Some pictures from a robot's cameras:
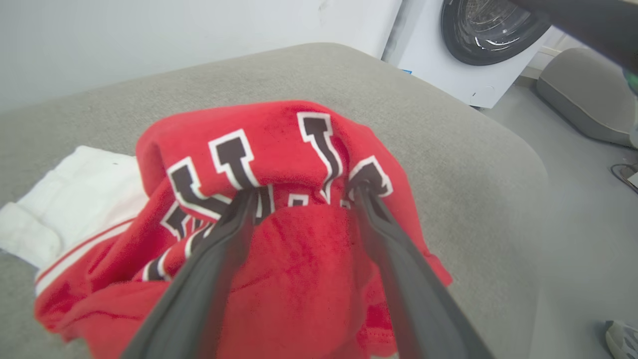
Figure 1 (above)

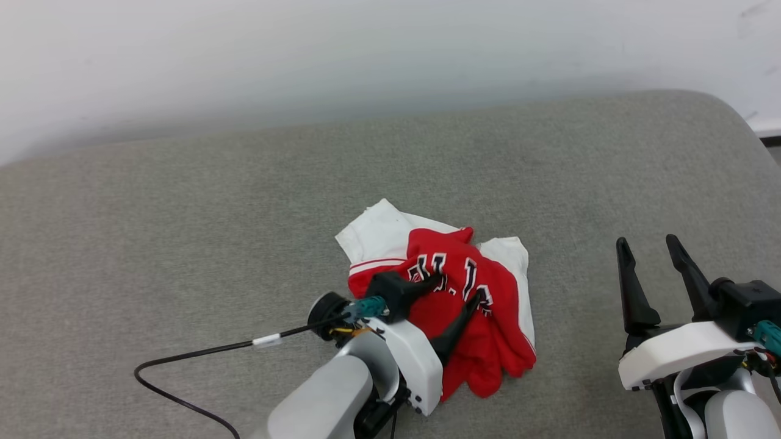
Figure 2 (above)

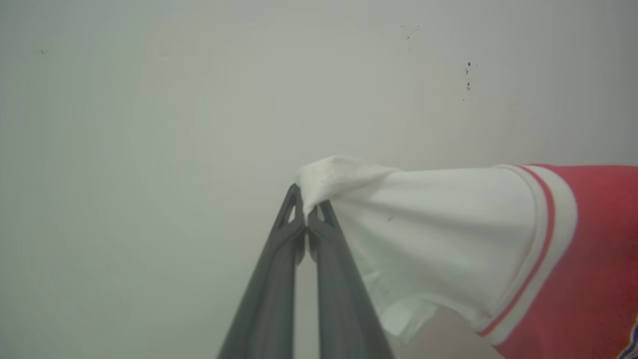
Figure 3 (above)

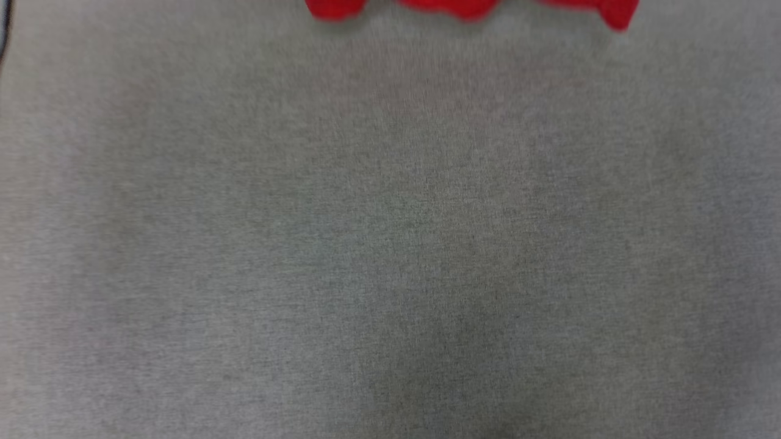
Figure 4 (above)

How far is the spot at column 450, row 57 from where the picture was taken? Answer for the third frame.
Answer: Around 14.6 inches
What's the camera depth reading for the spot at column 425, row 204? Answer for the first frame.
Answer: Around 9.5 inches
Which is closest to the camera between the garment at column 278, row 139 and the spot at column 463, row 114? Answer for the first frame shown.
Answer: The garment at column 278, row 139
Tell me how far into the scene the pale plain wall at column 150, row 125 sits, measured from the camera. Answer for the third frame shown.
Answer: Around 14.3 inches
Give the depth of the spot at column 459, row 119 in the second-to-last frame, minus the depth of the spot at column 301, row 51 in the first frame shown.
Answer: -4.3 inches
